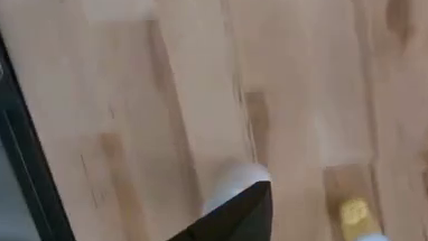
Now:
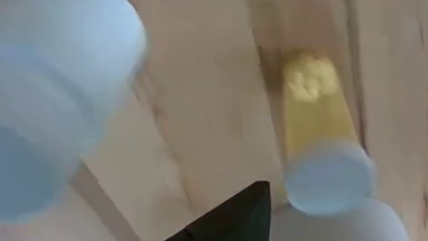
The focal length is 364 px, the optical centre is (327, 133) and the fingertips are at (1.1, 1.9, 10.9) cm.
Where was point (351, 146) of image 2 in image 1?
[379, 236]
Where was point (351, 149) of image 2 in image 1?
[379, 237]
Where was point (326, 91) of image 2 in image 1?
[363, 216]
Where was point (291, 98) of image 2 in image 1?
[344, 222]
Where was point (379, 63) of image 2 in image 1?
[390, 202]
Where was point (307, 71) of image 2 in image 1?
[352, 206]
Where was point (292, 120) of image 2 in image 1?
[344, 234]
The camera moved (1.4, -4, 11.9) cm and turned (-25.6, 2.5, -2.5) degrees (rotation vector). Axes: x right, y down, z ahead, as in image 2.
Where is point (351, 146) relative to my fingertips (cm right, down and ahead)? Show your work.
In image 1: (379, 236)
Lens distortion: small
Corrected for the turn = (379, 236) rotated by (25.6, -2.5, 2.5) degrees = (361, 72)
Parallax in y = 72 - 146 = -74 px
Pixels from centre = 72 - 133 = -61 px
Depth = (focal length * move down - pixels from centre * move ahead) / parallax = (364 * (-4) - (-61) * 11.9) / (-74) = (-1456 - (-725.9)) / (-74) = -730.1 / (-74) = 9.9 cm
Right of the camera = (x - centre x) * depth / focal length = (351 - 327) * 9.9 / 364 = 0.7 cm
Down from the camera = (y - centre y) * depth / focal length = (146 - 133) * 9.9 / 364 = 0.4 cm
Offset = (right, down, depth) - fingertips = (0.7, 0.4, 9.9) - (1.1, 1.9, 10.9) = (-0.4, -1.5, -1.0) cm
Between the fingers? maybe
